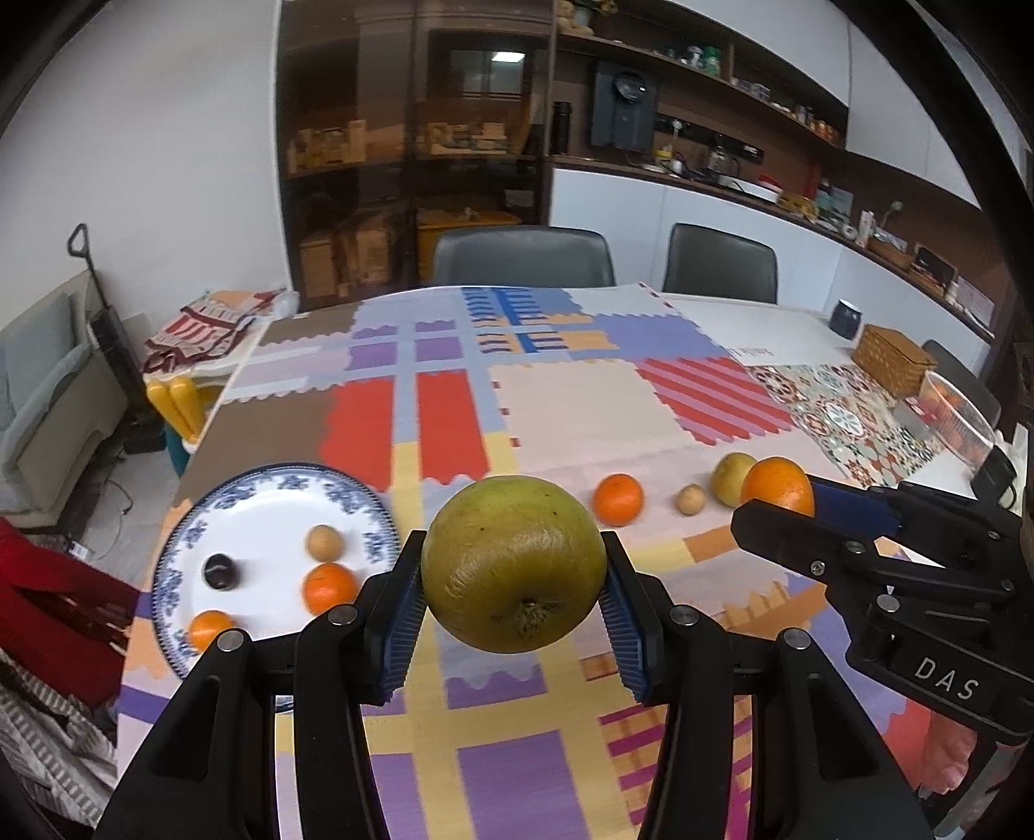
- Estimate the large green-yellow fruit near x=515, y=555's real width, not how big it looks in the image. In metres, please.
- 0.047 metres
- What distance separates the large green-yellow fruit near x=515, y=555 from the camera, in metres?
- 0.087 metres
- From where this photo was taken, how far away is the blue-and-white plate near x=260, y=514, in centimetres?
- 28.2 centimetres
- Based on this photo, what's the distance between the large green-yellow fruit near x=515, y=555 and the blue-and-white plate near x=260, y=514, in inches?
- 11.5 inches
